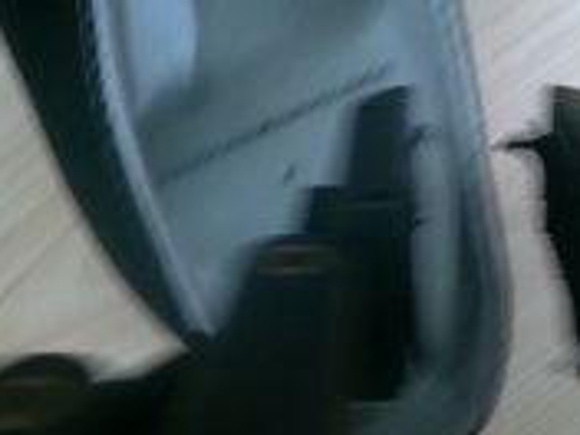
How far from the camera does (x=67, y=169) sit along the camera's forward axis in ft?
0.493

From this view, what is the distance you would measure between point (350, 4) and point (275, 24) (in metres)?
0.014

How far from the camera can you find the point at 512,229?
15.5cm

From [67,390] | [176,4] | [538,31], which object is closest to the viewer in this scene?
[67,390]

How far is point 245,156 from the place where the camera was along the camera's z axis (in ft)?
0.432

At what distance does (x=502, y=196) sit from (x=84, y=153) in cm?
8.5

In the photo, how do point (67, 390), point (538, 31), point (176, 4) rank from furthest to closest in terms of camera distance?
point (538, 31)
point (176, 4)
point (67, 390)

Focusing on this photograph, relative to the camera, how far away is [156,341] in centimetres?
15.9

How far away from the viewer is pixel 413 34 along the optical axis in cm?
12.9

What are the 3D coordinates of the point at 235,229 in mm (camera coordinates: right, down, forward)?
(-9, 2, 136)

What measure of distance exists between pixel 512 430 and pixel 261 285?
118 mm

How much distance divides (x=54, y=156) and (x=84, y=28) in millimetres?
44

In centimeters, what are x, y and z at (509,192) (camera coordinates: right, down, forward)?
(4.8, -0.5, 15.3)

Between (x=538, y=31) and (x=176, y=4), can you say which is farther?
(x=538, y=31)

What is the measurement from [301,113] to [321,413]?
0.082m

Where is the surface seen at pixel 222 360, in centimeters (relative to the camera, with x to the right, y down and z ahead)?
(-0.5, 1.2, 6.4)

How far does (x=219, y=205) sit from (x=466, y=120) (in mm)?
51

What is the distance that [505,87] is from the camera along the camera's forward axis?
148mm

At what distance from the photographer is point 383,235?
3.05 inches

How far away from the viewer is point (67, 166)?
0.149 metres

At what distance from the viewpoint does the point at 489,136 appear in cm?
15.1

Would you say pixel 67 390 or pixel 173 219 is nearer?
pixel 67 390
